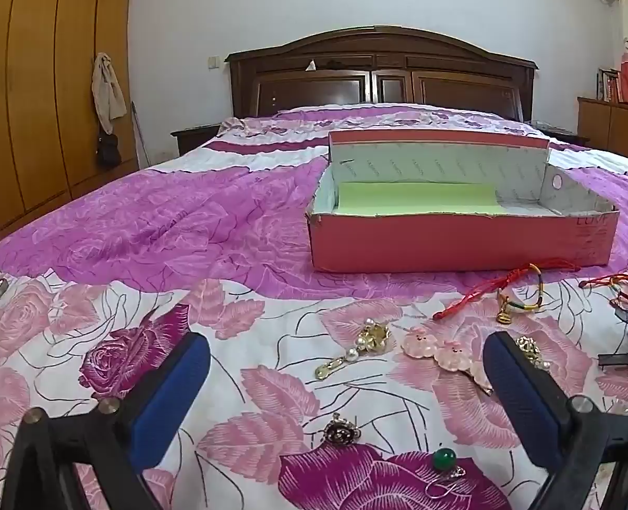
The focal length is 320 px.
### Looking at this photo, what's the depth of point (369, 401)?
13.7 centimeters

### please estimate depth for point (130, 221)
36.0 centimeters

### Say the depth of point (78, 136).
151.5 centimeters

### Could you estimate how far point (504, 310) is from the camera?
18.1 centimeters

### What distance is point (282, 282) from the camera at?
23.1 centimeters

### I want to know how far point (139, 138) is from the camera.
210.1 centimeters

